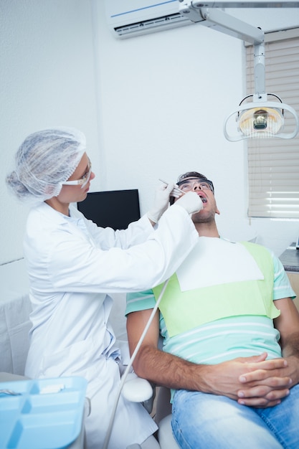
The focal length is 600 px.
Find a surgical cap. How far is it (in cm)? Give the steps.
Position in the image: (46, 163)
Edge pixels: (16, 195), (77, 130)
Span in pixels = √((77 − 16)² + (195 − 130)²) = 89 px
Actual span ≈ 28.8 cm
Depth = focal length × actual span ÷ span in pixels = 600 × 28.8 ÷ 89 = 194.2 cm
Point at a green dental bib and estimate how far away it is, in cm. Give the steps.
Position in the image: (219, 298)
Edge pixels: (163, 315), (273, 280)
Span in pixels = √((273 − 163)² + (315 − 280)²) = 115 px
Actual span ≈ 39.0 cm
Depth = focal length × actual span ÷ span in pixels = 600 × 39.0 ÷ 115 = 203.5 cm
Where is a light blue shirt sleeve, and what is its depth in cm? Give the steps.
Position in the image: (281, 282)
Edge pixels: (272, 254), (285, 297)
Span in pixels = √((285 − 272)² + (297 − 254)²) = 45 px
Actual span ≈ 16.0 cm
Depth = focal length × actual span ÷ span in pixels = 600 × 16.0 ÷ 45 = 213.3 cm
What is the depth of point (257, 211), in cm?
331.4
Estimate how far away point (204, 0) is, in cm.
163.5
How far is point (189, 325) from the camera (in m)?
2.000
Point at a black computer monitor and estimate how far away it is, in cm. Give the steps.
Position in the image: (112, 208)
Edge pixels: (78, 208), (139, 207)
Span in pixels = √((139 − 78)² + (208 − 207)²) = 61 px
Actual span ≈ 35.3 cm
Depth = focal length × actual span ÷ span in pixels = 600 × 35.3 ÷ 61 = 347.2 cm
